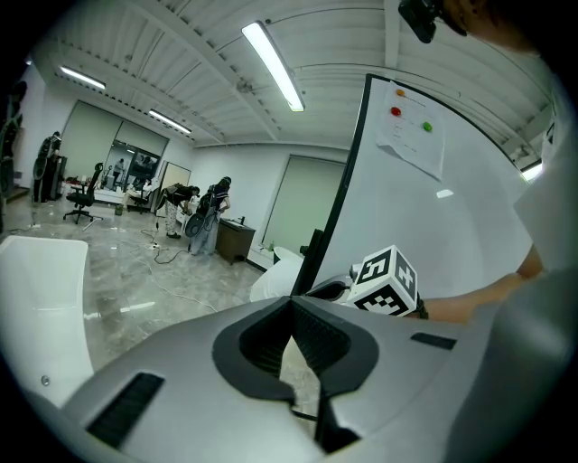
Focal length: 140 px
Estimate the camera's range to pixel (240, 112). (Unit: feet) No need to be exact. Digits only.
7

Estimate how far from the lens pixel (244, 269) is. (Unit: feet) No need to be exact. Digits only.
9

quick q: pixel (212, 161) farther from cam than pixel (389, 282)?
Yep

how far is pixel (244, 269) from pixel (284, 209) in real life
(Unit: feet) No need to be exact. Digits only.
5

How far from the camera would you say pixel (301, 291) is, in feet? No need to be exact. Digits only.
1

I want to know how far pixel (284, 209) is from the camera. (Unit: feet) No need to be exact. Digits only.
9

